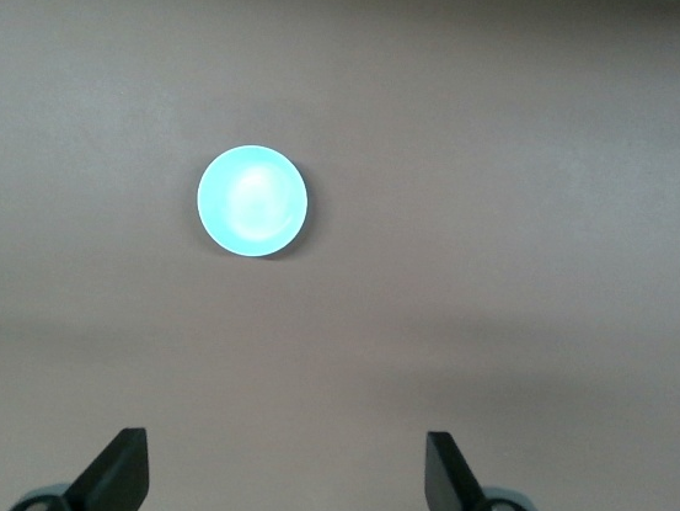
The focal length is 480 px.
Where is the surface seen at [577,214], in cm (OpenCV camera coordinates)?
(28.4, -4.8, 57.9)

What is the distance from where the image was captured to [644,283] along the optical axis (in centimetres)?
59.1

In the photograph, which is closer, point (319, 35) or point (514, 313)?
point (319, 35)

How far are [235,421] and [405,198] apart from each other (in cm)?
34.8

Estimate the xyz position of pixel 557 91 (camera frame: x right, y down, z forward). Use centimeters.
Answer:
(25.2, -19.0, 56.3)

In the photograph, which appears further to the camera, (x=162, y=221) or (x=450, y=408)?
(x=450, y=408)

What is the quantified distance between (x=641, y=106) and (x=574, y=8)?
0.138 m

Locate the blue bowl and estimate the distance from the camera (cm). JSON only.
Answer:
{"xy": [253, 201], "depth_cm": 55.6}

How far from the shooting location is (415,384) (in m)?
0.595

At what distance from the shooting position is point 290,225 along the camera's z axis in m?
0.551

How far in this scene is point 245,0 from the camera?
0.540 metres

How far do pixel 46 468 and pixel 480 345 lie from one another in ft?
1.897

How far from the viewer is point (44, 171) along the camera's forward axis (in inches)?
21.72

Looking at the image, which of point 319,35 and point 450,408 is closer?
point 319,35

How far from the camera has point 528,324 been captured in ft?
1.941

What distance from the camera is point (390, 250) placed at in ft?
1.891

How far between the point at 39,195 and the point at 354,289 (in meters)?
0.394

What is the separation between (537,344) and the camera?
595 millimetres
